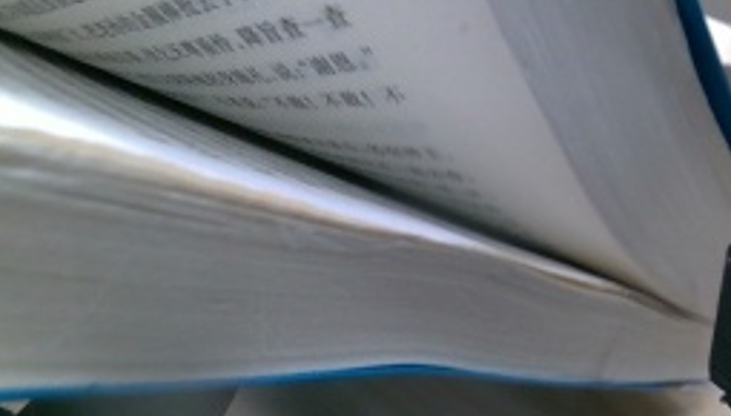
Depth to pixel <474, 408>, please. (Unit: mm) Approx. 183 mm
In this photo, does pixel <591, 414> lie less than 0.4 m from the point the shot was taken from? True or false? True
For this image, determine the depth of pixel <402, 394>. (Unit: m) Approx. 0.187 m
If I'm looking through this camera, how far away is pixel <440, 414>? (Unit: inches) Approx. 7.2 in
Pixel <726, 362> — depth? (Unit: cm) Approx. 8.4 cm
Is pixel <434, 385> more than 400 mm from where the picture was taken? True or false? False
